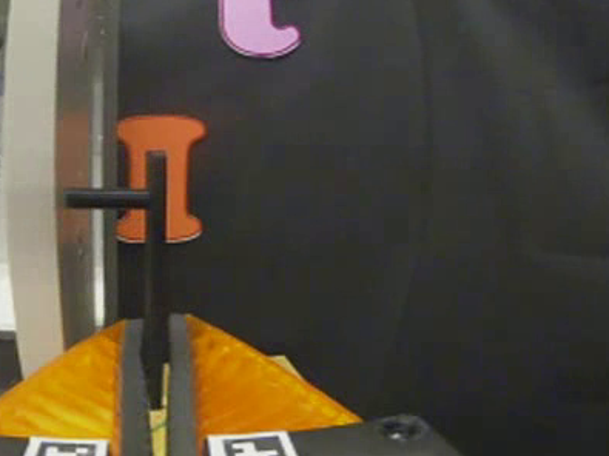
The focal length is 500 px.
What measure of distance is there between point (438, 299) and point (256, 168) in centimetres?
55.5

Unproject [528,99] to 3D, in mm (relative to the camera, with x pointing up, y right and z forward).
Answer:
(281, 498, 982)

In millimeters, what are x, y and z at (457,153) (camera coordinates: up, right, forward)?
(180, 360, 1125)

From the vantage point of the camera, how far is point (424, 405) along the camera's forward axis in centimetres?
117.3

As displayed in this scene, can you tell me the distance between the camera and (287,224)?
3.569 feet

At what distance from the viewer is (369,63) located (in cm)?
110.1

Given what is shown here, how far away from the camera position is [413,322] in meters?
1.209

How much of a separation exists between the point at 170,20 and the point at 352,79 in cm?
42.8

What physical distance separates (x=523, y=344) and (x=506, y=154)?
45.8 centimetres

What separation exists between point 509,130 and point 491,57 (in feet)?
0.614

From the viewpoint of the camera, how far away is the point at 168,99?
95.9cm

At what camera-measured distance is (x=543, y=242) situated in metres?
0.976

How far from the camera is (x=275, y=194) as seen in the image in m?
1.069

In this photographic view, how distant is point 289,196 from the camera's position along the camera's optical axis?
3.540 ft

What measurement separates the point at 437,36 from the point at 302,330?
0.846 m

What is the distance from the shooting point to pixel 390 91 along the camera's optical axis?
44.49 inches

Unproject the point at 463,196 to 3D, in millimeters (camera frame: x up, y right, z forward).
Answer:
(69, 368, 1123)

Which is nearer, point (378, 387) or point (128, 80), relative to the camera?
point (128, 80)

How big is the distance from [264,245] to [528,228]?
22.46 inches
